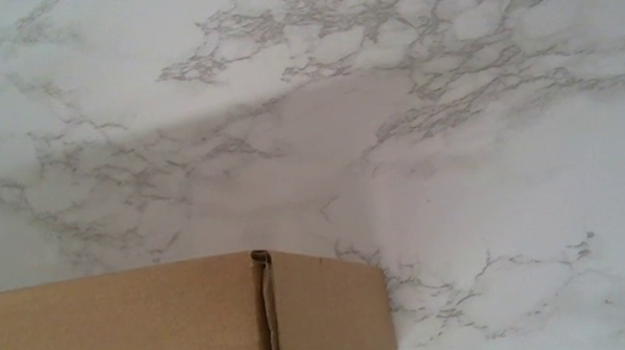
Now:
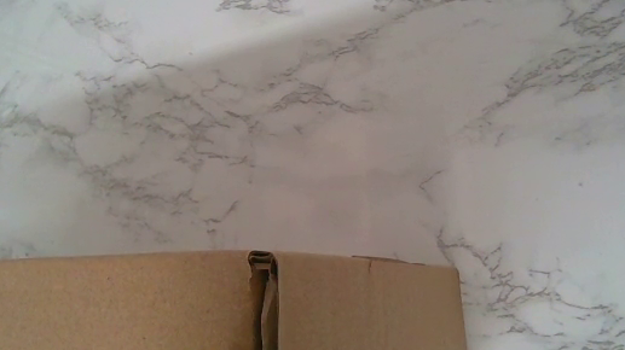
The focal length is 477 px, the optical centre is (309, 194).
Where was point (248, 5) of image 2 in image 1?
[183, 77]
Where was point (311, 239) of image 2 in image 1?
hidden
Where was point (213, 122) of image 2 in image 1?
[155, 170]
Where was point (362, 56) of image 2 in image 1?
[273, 115]
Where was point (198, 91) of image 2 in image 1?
[142, 145]
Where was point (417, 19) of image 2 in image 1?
[313, 88]
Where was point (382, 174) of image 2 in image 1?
[292, 203]
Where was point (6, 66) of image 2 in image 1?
out of view
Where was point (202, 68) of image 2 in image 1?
[145, 127]
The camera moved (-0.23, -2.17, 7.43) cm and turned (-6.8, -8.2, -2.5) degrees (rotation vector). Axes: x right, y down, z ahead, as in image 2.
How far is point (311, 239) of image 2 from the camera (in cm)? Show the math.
Same point in image 1: hidden, so can't triangulate
Depth by eye ≈ 26.7 cm
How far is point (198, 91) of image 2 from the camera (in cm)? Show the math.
Same point in image 1: (142, 145)
Lens distortion: small
Corrected for the turn = (142, 145) rotated by (6.8, 8.2, 2.5) degrees = (216, 84)
Shift in x = 216 − 198 = 18 px
Pixels from centre = 216 − 309 = -93 px
Depth = (focal length × move right − pixels from centre × move ahead) / shift = (477 × (-0.23) − (-93) × 7.43) / 18 = (-109.71 − (-690.99)) / 18 = 581.28 / 18 = 32.3 cm
